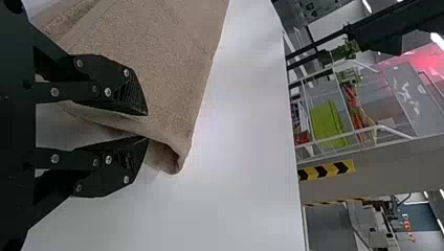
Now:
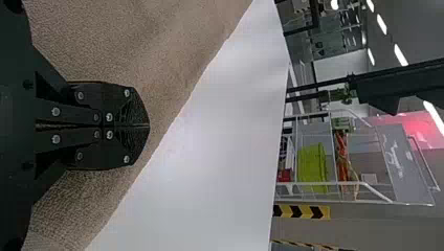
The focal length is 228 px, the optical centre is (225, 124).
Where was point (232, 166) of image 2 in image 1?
[251, 119]
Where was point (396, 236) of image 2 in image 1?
[424, 173]
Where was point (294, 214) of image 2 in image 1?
[320, 174]
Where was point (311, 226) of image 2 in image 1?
[339, 181]
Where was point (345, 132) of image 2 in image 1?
[352, 83]
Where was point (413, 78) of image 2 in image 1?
[411, 12]
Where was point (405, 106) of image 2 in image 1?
[410, 43]
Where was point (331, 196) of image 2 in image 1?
[352, 147]
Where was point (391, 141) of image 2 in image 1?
[401, 81]
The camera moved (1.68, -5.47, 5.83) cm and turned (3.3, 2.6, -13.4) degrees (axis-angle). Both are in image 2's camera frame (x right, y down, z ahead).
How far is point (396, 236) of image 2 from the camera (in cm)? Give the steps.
Same point in image 1: (424, 173)
Lens distortion: small
With the camera's turn undone = (424, 173) rotated by (-3.3, -2.6, 13.4) degrees = (392, 228)
Shift in y = 228 - 236 = -8 px, too small to triangulate
Depth by eye: about 203.0 cm
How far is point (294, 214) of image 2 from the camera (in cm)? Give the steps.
Same point in image 1: (320, 174)
Lens distortion: small
With the camera's turn undone = (320, 174) rotated by (-3.3, -2.6, 13.4) degrees = (294, 207)
Shift in y = 207 - 214 = -7 px, too small to triangulate
Depth by eye: about 219.0 cm
